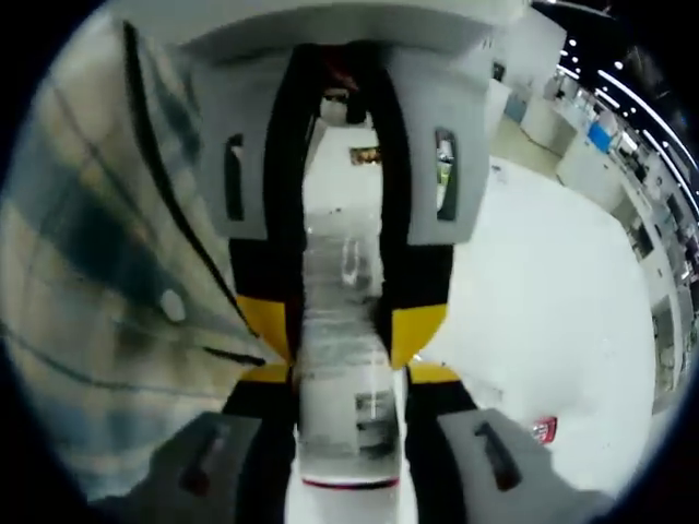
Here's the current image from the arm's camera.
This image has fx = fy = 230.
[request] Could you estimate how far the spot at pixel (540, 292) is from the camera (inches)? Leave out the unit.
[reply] 10
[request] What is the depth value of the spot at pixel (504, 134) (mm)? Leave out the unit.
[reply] 2095
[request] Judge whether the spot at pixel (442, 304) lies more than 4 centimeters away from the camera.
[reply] yes
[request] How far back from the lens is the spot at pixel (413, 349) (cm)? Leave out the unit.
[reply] 9
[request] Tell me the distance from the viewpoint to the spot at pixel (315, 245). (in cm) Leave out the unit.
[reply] 12
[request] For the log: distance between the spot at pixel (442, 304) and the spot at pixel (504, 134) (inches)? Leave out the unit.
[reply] 127
